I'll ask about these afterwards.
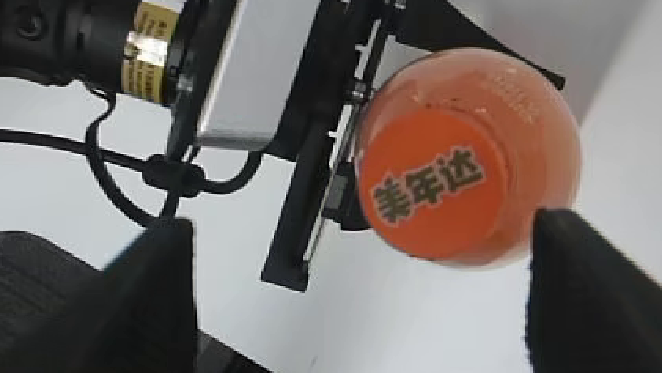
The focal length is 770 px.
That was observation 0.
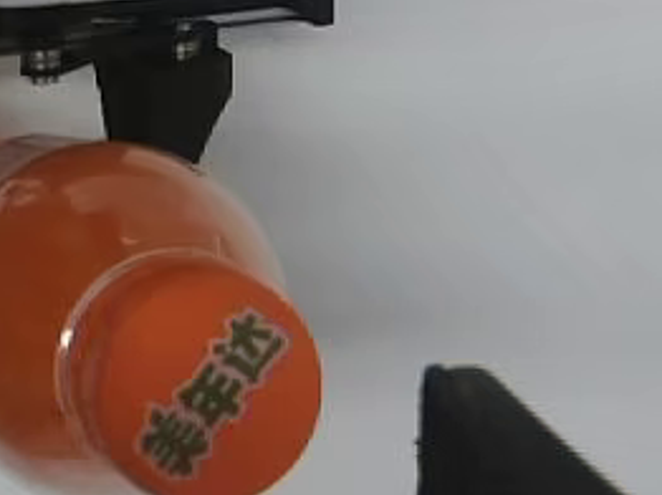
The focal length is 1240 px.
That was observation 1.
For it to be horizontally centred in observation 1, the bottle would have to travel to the right.
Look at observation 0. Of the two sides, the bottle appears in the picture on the right.
